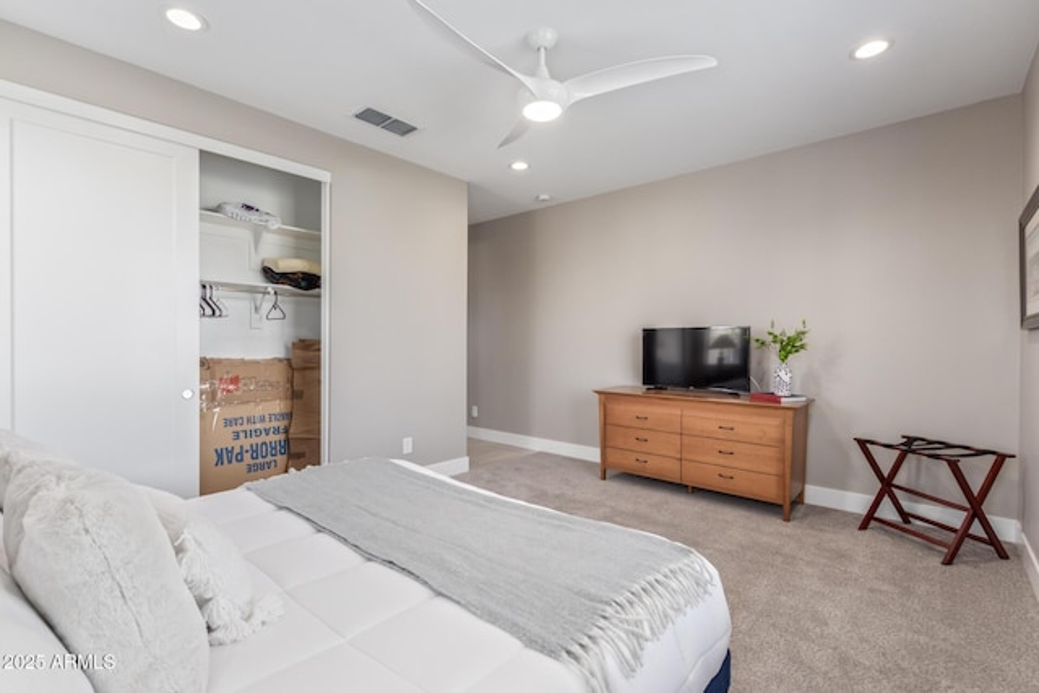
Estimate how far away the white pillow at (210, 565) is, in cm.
100.1
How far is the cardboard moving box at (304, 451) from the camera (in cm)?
333.4
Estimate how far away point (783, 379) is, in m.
3.34
